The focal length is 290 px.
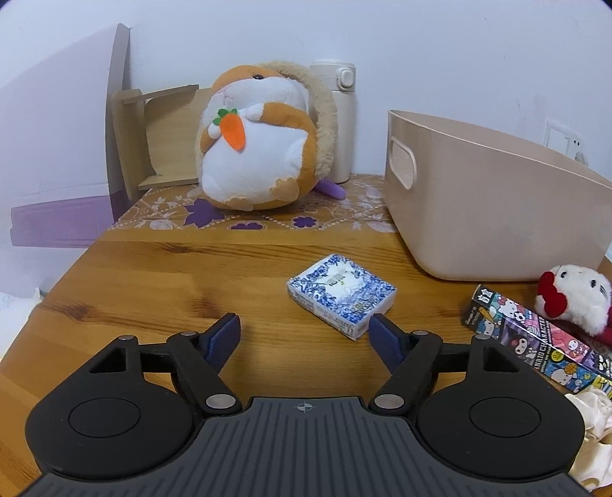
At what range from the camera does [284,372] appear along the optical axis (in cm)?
15.2

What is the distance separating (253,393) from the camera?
0.457ft

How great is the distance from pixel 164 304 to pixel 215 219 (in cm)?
13.9

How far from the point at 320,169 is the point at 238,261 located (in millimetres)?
122

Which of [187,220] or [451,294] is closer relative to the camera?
[451,294]

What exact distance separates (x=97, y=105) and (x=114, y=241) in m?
0.243

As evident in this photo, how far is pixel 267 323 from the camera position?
7.29 inches

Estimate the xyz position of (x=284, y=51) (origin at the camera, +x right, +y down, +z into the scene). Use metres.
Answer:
(-0.031, -0.298, 0.353)

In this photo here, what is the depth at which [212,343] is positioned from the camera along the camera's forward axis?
0.353 feet

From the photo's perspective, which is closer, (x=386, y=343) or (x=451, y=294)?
(x=386, y=343)

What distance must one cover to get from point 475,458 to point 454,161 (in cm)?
17.3

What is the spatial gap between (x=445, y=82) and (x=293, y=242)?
14.63 inches

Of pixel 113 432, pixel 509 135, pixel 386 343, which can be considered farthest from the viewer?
pixel 509 135

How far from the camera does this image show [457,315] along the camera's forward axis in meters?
0.190

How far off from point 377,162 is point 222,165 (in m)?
0.277

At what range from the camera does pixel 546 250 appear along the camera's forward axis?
0.604ft

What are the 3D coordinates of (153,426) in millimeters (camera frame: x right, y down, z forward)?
(-33, 39, 47)

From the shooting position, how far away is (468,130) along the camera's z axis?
312 millimetres

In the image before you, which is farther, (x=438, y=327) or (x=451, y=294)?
(x=451, y=294)

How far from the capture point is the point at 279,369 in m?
0.154

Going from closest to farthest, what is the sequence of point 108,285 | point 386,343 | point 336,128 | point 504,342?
point 386,343, point 504,342, point 108,285, point 336,128

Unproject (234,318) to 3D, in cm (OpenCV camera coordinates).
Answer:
(-3.5, 3.4, 13.7)

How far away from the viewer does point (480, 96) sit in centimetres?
37.2
